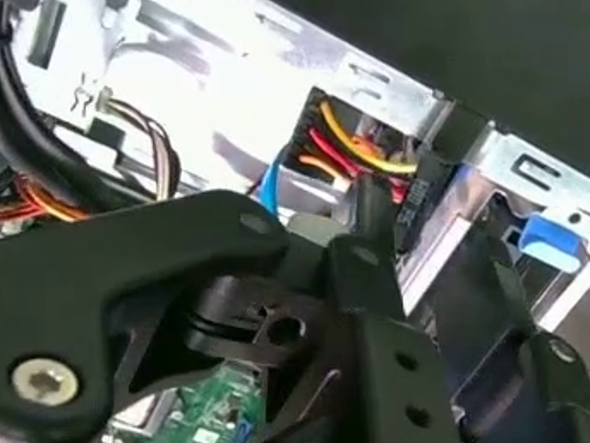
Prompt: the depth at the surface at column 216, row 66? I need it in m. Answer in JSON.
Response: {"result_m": 0.322}

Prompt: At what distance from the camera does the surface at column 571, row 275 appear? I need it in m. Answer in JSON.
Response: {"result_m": 0.187}

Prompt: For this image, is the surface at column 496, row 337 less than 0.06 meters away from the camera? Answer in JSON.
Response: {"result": false}

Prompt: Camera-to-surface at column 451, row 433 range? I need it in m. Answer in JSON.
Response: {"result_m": 0.079}

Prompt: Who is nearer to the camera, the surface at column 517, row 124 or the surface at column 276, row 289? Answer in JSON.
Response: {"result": "surface at column 276, row 289"}

